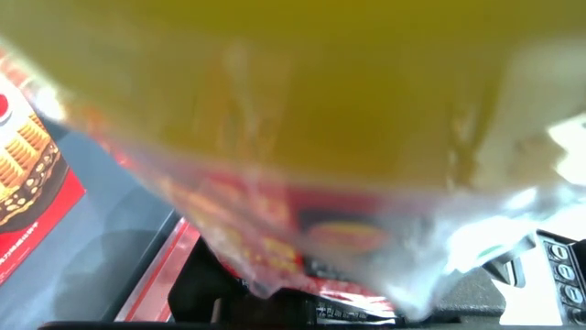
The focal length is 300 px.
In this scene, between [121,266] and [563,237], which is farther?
[563,237]

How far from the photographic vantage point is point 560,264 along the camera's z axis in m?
0.395

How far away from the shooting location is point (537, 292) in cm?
36.3

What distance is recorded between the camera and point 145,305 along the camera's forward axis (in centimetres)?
21.6

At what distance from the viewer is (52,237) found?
21.3 cm

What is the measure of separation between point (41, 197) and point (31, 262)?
43mm

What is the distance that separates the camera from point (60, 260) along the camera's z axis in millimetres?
206

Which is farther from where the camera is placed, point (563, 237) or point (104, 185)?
point (563, 237)

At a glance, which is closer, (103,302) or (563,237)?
(103,302)

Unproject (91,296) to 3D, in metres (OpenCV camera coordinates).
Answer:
(-0.131, 0.083, 0.198)

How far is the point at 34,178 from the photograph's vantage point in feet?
0.629

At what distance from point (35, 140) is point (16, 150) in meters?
0.013

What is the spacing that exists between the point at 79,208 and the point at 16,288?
0.059 m

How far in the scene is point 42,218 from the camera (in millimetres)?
206

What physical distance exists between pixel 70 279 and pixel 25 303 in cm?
2.4

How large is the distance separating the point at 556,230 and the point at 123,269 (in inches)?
20.63

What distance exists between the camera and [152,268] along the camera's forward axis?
22.3 centimetres

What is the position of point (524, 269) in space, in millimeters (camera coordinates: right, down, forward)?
(282, 124, 375)

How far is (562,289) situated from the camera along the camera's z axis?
0.374 metres

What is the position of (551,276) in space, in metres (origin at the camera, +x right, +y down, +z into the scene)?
(0.320, 0.134, 0.382)

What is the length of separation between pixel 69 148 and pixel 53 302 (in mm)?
122
